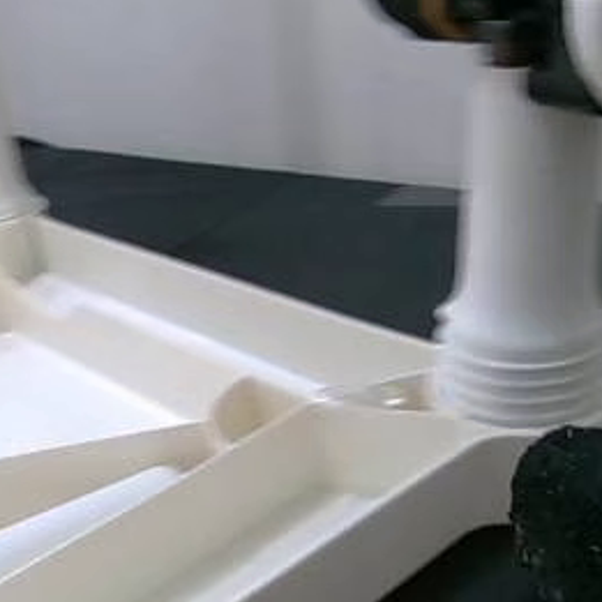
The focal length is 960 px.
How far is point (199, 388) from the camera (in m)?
0.343
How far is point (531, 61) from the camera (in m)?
0.217
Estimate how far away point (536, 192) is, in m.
0.237
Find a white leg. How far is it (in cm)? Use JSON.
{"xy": [524, 333], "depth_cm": 25.2}
